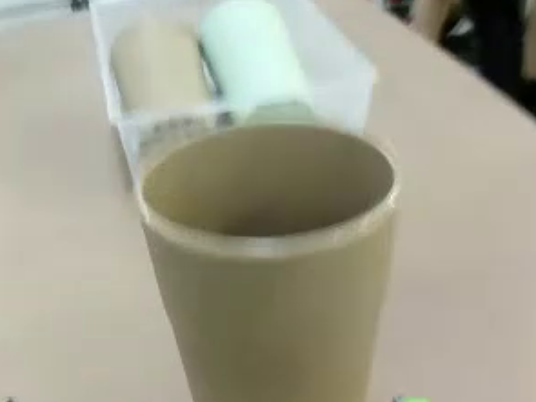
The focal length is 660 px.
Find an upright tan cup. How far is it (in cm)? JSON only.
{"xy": [271, 304], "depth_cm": 18.5}
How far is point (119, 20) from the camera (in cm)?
69.0
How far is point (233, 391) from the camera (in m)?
0.22
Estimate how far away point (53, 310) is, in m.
0.41
